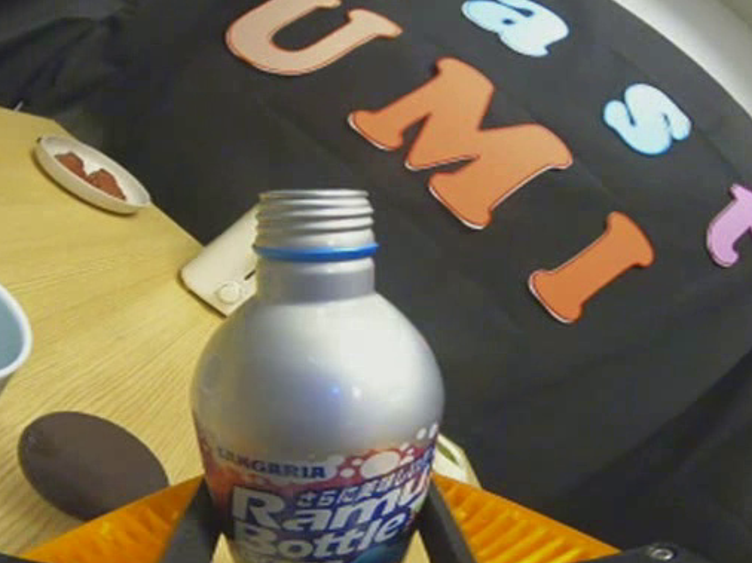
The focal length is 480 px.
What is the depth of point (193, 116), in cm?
92.4
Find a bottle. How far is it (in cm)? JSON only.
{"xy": [315, 378], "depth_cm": 10.4}
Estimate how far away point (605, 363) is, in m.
0.838
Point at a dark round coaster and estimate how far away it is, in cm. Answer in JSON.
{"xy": [91, 467], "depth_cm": 27.1}
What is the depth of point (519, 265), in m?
0.853
